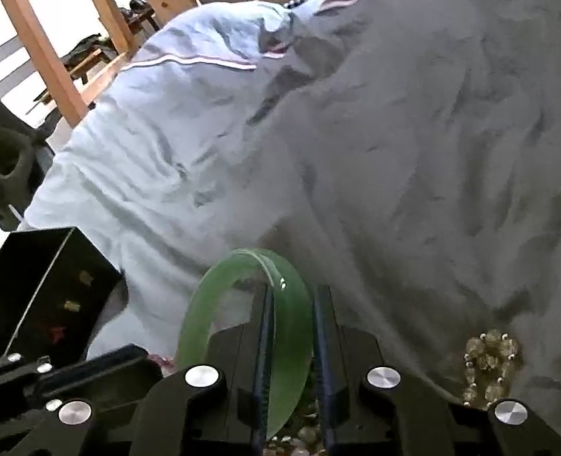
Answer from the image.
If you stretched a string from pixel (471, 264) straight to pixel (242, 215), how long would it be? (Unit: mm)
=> Around 153 mm
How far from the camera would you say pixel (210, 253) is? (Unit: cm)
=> Around 27 cm
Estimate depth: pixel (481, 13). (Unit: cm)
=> Around 31 cm
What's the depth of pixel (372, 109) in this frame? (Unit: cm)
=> Around 30 cm
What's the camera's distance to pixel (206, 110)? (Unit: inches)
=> Around 19 in
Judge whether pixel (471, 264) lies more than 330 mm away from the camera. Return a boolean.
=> False
